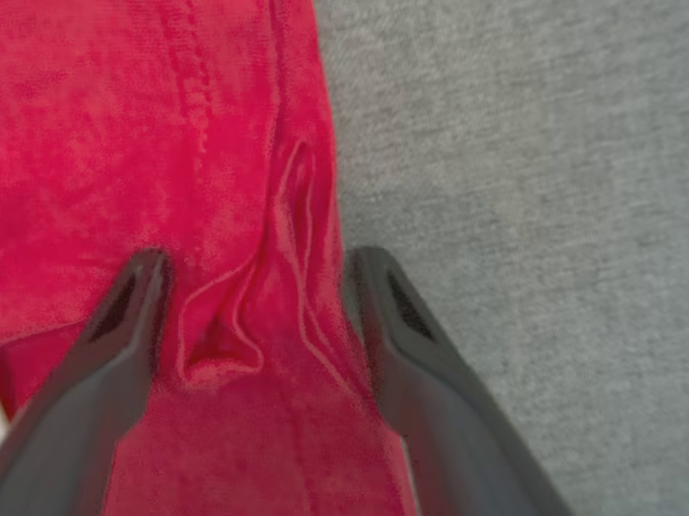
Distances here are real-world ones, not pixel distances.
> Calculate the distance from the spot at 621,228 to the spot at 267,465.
74 millimetres
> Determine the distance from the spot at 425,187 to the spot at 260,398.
47 millimetres
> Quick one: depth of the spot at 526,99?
99 millimetres
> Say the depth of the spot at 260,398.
100 millimetres
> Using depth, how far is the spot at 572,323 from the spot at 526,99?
40 millimetres
